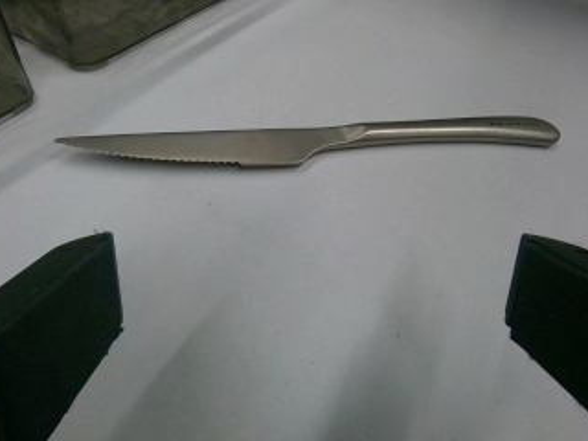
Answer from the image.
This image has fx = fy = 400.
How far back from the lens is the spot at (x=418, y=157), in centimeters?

19.0 cm

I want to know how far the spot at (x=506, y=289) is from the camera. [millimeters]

151 mm

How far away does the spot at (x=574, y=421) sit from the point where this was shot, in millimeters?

124 mm

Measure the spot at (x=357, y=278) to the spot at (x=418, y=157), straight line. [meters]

0.078 m

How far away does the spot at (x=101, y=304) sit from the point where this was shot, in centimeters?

7.5 cm

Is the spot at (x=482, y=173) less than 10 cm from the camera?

No

